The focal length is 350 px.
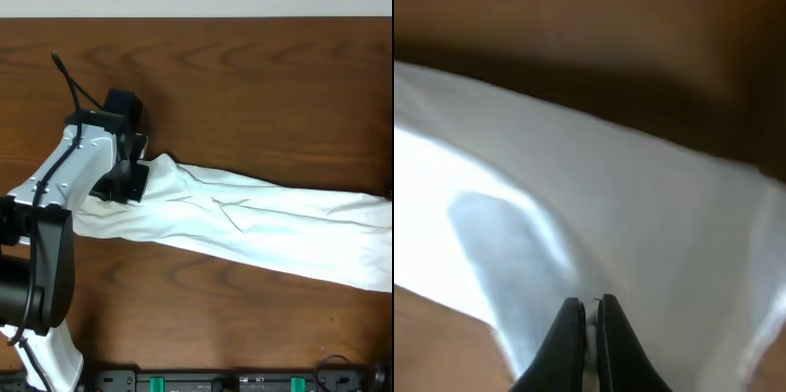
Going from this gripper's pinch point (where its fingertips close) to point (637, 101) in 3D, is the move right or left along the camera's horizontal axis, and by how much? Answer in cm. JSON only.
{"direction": "right", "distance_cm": 2.2}

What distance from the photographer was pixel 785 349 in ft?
0.662

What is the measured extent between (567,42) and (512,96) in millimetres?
39

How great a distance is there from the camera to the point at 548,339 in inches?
2.76

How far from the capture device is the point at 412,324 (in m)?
0.292

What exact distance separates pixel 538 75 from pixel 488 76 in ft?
0.091

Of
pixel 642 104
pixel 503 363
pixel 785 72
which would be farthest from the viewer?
pixel 503 363

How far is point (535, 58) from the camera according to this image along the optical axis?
0.170 metres

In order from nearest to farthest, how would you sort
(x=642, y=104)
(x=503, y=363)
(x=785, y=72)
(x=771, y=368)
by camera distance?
(x=785, y=72) < (x=642, y=104) < (x=771, y=368) < (x=503, y=363)

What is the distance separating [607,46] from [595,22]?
0.011 meters

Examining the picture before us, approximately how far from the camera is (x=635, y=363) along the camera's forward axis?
0.200 ft

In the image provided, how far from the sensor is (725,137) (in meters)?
0.162

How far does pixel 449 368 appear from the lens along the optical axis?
11.95 inches

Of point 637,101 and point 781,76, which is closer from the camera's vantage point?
point 781,76

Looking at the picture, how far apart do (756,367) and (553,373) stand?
203 millimetres

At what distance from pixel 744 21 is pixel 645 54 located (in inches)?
1.63

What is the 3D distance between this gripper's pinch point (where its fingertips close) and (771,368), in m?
0.173

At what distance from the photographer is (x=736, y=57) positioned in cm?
14.7

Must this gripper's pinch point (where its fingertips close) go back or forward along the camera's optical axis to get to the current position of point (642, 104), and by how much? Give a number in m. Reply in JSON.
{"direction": "forward", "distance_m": 0.070}

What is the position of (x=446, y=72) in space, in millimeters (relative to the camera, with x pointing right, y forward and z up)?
(-76, 185, 65)

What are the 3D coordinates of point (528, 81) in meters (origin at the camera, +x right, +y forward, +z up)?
(-0.031, 0.176, 0.057)

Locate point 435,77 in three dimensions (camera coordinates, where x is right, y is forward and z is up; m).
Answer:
(-0.080, 0.183, 0.062)

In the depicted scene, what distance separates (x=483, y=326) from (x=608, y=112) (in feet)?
0.623

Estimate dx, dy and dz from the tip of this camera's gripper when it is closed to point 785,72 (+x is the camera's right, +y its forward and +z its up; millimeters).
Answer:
(80, 49, 85)

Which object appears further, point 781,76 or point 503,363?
point 503,363

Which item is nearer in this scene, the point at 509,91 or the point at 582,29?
the point at 582,29

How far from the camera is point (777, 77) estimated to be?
146mm
